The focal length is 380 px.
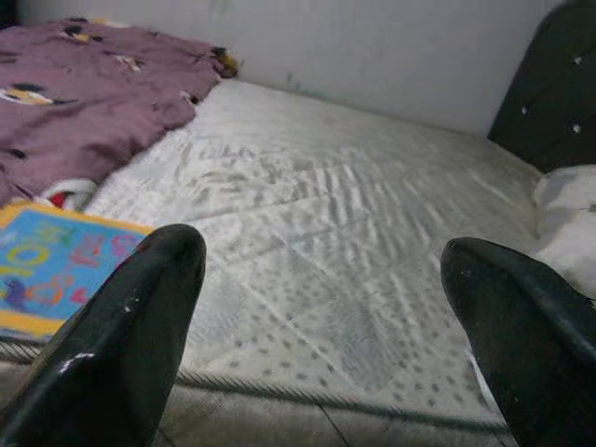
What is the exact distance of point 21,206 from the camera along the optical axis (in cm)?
40.4

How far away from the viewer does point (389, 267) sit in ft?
1.62

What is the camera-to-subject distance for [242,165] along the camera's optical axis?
27.39 inches

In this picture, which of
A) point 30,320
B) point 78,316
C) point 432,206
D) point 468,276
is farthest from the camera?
point 432,206

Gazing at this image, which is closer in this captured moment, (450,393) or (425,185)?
(450,393)

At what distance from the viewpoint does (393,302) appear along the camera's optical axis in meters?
0.43

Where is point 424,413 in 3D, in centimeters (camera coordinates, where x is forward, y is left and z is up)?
(31.0, -10.2, -15.5)

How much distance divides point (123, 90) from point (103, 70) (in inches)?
6.89

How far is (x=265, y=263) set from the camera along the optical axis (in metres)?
0.44

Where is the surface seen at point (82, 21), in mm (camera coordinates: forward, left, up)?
(1287, 739, 689)

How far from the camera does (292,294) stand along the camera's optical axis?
402mm

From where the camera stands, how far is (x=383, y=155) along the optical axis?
3.220 ft

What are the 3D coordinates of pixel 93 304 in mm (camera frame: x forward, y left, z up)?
(63, 35, -13)

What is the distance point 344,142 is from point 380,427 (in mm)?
794

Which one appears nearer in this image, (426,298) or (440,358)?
(440,358)

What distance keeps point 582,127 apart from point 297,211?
1.03 meters

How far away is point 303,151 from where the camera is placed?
84.9 centimetres

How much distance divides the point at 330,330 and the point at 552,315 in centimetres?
31.8

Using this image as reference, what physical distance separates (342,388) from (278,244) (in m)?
0.21

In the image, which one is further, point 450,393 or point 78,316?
point 450,393

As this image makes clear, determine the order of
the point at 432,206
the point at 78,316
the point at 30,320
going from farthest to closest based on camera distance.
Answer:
the point at 432,206 → the point at 30,320 → the point at 78,316

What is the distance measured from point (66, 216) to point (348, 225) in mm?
367

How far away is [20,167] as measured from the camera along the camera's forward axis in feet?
1.50
